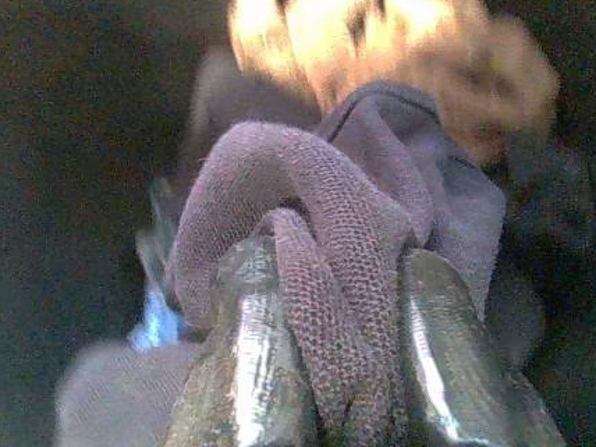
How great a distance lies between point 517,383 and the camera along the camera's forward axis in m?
0.063

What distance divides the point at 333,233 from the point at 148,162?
0.300 metres

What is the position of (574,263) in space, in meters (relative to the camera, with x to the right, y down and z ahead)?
(0.121, 0.018, 0.254)

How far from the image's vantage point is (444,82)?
28.5cm

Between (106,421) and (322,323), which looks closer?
(322,323)

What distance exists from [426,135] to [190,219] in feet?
0.236

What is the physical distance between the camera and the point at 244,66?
32.7 cm

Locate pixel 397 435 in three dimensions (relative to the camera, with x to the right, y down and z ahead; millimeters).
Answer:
(11, 23, 63)

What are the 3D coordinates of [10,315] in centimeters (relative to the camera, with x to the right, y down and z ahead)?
(-12.9, 4.1, 25.1)

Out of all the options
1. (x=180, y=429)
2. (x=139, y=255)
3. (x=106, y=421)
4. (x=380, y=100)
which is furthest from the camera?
(x=139, y=255)

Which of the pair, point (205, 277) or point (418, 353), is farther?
point (205, 277)

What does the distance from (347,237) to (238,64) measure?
0.270 m

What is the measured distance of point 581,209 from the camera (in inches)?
9.98

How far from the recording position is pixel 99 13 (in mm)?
290

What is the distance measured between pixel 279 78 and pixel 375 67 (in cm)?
5.4

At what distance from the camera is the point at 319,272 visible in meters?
0.072

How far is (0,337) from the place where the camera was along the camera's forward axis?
0.237 meters

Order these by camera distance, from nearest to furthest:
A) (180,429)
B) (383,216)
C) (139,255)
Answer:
1. (180,429)
2. (383,216)
3. (139,255)

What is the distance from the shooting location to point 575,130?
0.862ft

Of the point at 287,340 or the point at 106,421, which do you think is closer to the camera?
the point at 287,340

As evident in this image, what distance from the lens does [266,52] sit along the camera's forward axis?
1.048 ft
